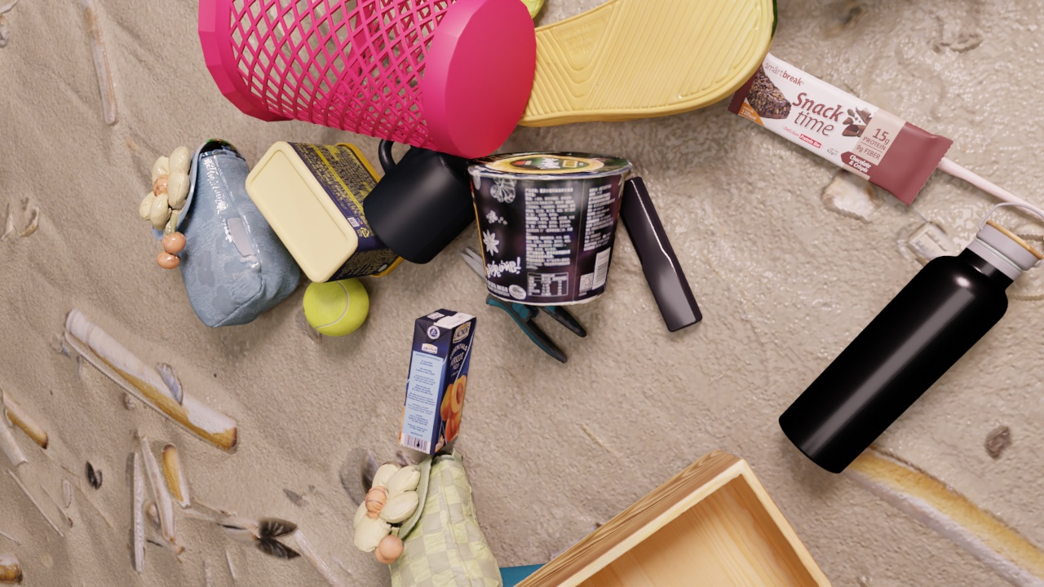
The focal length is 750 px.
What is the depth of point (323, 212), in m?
0.685
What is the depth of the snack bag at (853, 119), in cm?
56.8
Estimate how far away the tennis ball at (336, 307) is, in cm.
76.0
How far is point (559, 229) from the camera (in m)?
0.571
